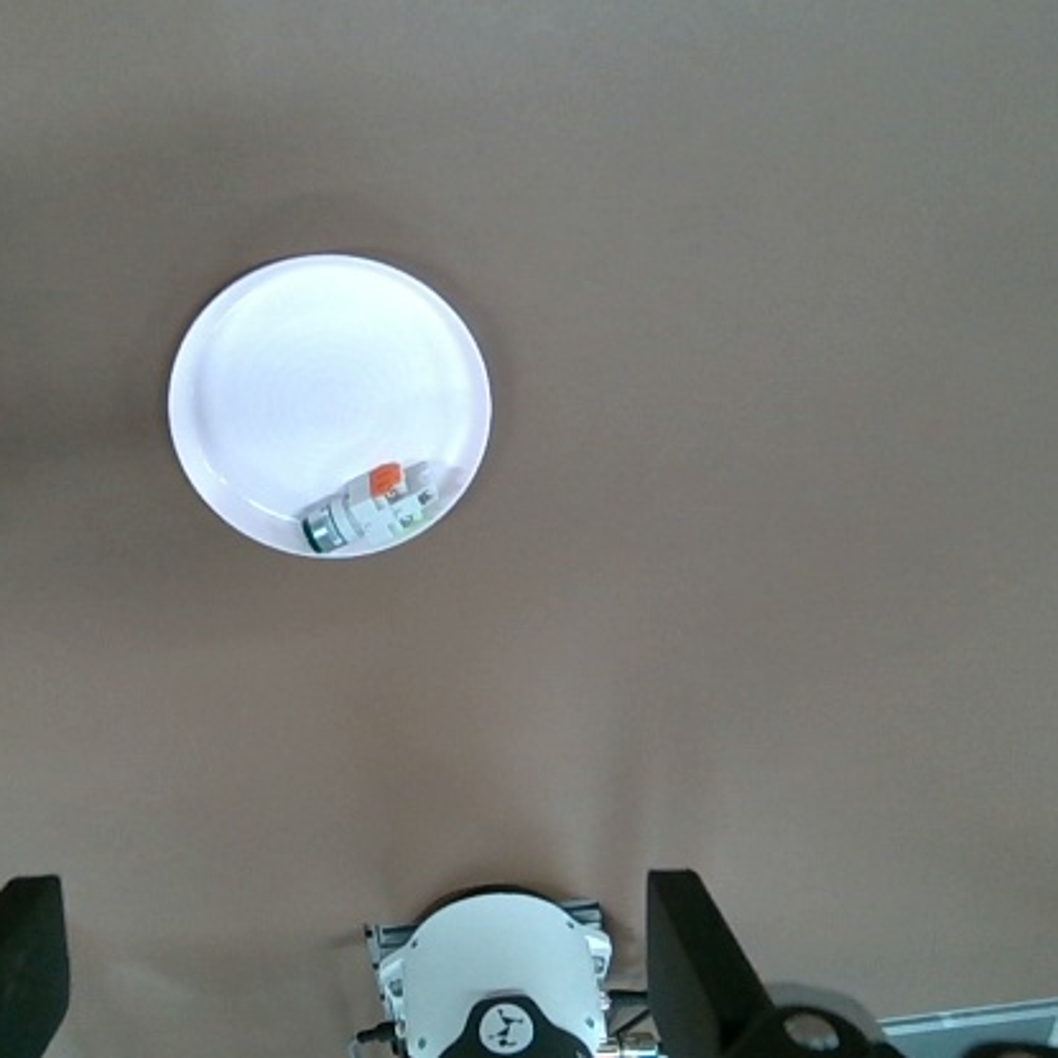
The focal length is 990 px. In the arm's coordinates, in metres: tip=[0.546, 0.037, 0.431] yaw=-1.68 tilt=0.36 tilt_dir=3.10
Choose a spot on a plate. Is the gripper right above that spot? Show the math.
Plate: at (327, 365)
Spot straight below the gripper: (372, 285)
Gap right in the image ≈ -0.028 m
Gap up in the image ≈ -0.046 m
Image right, in the arm's axes = (cos(yaw), sin(yaw)) = (cos(-1.68), sin(-1.68)) = (-0.109, -0.994)
Image up, in the arm's axes = (-sin(yaw), cos(yaw)) = (0.994, -0.109)
Move = gap right × image right + gap up × image up = -0.028 × (-0.109, -0.994) + (-0.046) × (0.994, -0.109) = (-0.043, 0.033) m
Goal = tip + move = (0.546, 0.037) + (-0.043, 0.033) = (0.503, 0.070) m
Distance to move = √((-0.043)² + 0.033²) = 0.054 m
Lined up (within 0.02 m)? 0.054 ≥ 0.02, so no
